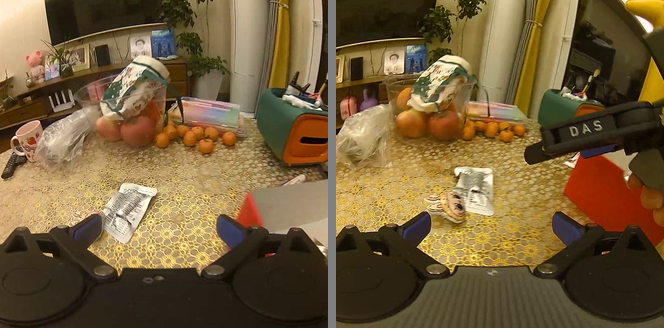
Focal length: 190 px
checking depth order, the spot at pixel (594, 45) or the silver sachet at (475, 190) nearer the camera?
The silver sachet at (475, 190) sits closer.
Compared with the red box at (602, 191), is the spot at pixel (407, 158) closer to the camera?
no
Checking: how far is the spot at pixel (576, 17) from my camera right now? Report lengths in m.
I'd say 1.182 metres.
